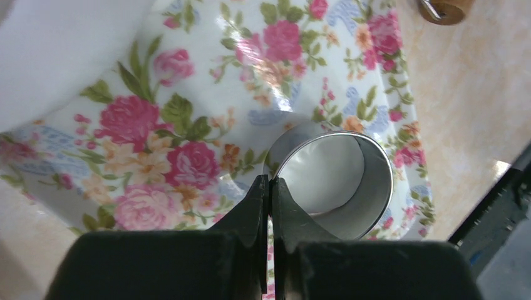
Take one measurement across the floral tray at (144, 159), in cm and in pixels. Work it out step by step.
Physical size ≈ 23.8 cm
Edges: (42, 119), (416, 119)
Size in the image = 416 - 42 = 374 px
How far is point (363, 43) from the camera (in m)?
0.183
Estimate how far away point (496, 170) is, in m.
0.350
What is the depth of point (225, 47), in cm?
14.1
